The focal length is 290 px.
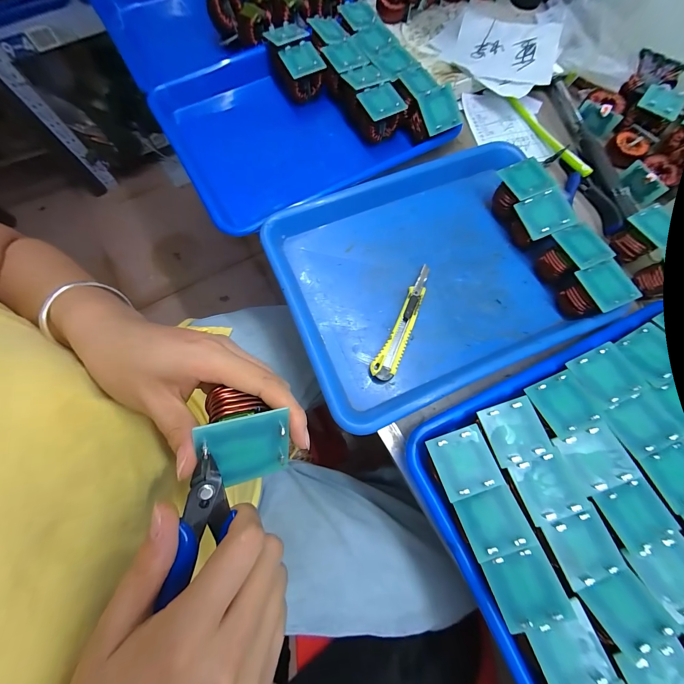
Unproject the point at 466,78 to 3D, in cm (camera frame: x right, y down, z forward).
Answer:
(16.8, -35.6, 39.3)

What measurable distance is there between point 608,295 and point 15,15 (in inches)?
61.83

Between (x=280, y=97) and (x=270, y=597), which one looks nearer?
(x=270, y=597)

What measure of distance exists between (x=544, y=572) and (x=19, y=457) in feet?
1.028

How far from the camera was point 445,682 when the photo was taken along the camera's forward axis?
350 mm

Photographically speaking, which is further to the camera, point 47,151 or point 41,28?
point 47,151

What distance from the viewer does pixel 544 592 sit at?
7.87 inches

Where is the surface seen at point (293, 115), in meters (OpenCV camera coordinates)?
(-0.069, -0.318, 0.409)

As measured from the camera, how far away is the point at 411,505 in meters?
0.374

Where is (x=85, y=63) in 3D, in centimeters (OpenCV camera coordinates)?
(-96.5, -104.7, 109.3)

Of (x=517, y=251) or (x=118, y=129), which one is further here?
(x=118, y=129)

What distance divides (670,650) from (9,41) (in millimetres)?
1711

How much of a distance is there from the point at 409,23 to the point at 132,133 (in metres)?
1.328

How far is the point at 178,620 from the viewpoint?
0.368 feet

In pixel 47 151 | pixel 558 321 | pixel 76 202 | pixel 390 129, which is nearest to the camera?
pixel 558 321

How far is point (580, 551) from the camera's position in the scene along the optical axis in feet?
0.713

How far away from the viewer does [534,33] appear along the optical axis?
1.270 feet

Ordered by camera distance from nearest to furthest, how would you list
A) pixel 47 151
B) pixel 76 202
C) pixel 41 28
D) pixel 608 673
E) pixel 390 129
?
pixel 608 673, pixel 390 129, pixel 41 28, pixel 47 151, pixel 76 202

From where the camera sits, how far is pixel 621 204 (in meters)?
0.354

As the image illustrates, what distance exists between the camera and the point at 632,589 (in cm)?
21.0

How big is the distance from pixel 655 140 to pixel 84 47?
1721 mm

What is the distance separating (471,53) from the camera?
403mm

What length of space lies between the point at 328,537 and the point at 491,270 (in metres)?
0.365
